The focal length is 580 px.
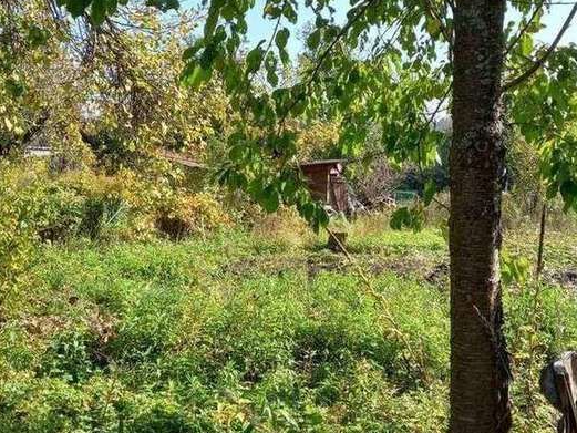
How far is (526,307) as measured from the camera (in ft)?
17.3

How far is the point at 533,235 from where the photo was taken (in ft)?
37.3

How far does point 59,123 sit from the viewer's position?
288 inches

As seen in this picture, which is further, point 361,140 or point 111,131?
point 111,131

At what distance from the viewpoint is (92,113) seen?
21.1 feet

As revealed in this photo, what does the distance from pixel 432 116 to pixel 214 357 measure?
110 inches

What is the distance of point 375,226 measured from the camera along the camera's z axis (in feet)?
43.7

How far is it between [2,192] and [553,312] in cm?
610

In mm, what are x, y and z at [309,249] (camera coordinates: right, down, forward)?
(385, 596, 10560)

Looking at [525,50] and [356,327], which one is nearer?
[525,50]

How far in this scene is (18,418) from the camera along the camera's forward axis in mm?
3697

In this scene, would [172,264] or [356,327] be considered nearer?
[356,327]

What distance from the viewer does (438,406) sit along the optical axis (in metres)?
3.69

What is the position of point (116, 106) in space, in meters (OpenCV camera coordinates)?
(-1.39, -0.89, 4.75)

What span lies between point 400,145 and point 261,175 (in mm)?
1079

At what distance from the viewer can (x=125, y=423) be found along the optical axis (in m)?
3.54

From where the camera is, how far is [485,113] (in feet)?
6.43

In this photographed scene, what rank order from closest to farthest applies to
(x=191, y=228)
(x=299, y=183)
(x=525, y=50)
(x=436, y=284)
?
(x=299, y=183) → (x=525, y=50) → (x=436, y=284) → (x=191, y=228)

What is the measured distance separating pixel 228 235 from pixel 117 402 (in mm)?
7999

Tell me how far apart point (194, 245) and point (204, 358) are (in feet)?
19.2

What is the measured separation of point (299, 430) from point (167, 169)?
2.81 m

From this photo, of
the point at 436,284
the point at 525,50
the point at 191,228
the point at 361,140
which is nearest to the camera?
the point at 525,50

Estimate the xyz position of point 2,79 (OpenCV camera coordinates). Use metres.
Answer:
(-1.77, -0.86, 3.65)
